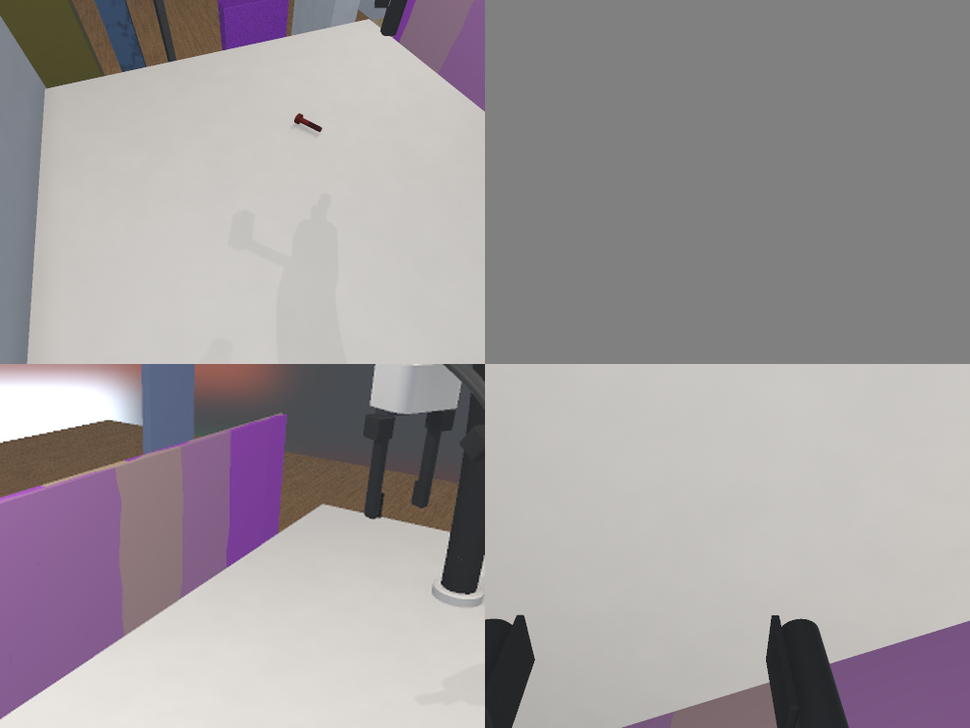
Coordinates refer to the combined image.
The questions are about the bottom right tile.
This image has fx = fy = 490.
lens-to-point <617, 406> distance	14.8 inches.
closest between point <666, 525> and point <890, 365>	Point <890, 365>.
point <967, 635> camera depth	26.2 inches.
